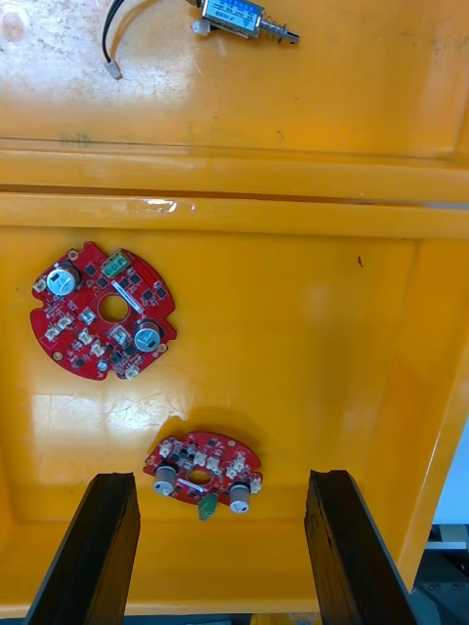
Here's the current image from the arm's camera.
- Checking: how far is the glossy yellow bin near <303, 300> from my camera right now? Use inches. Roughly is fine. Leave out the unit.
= 10
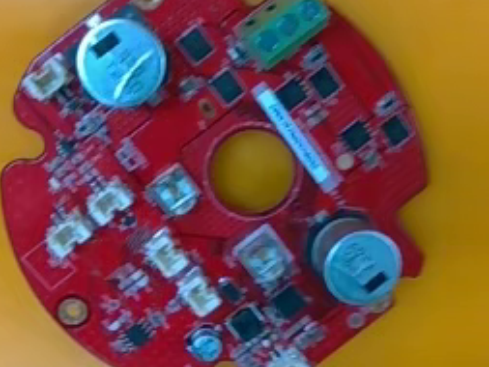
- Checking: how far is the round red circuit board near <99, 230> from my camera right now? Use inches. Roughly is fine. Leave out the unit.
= 6
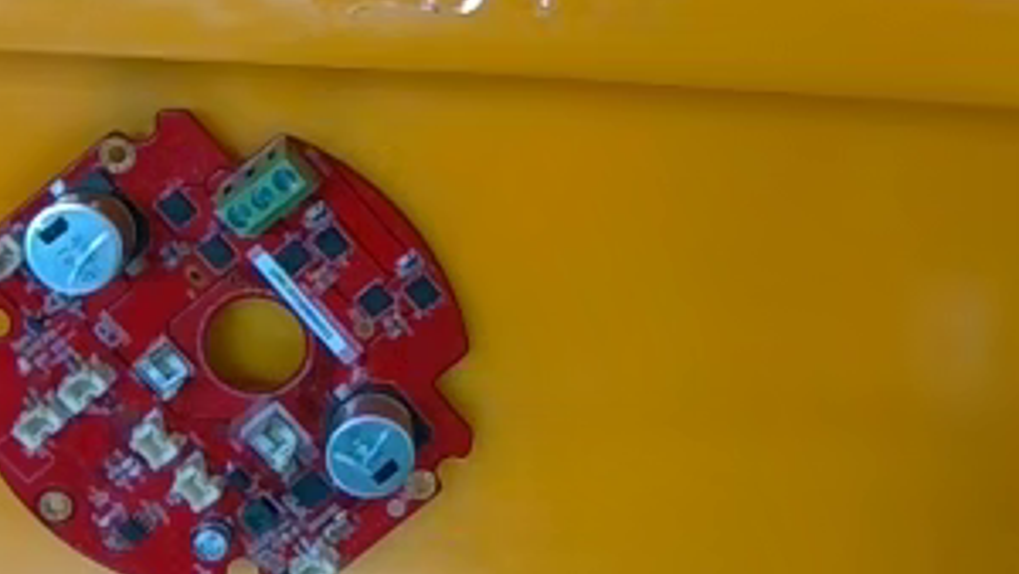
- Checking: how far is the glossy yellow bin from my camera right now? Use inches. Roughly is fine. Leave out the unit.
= 10
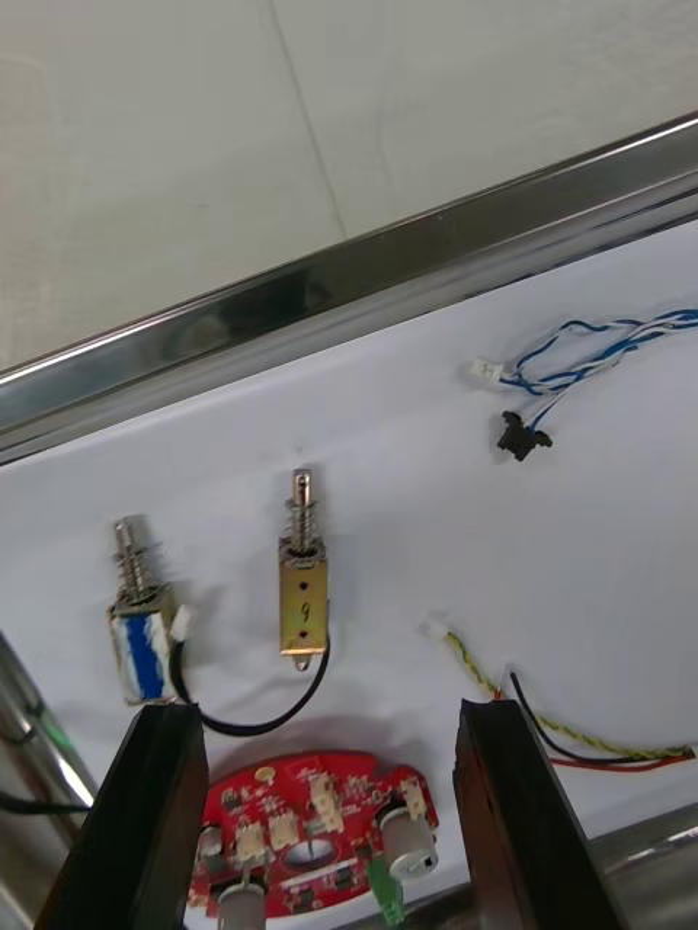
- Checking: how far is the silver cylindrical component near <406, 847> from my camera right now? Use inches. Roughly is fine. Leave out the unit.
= 7
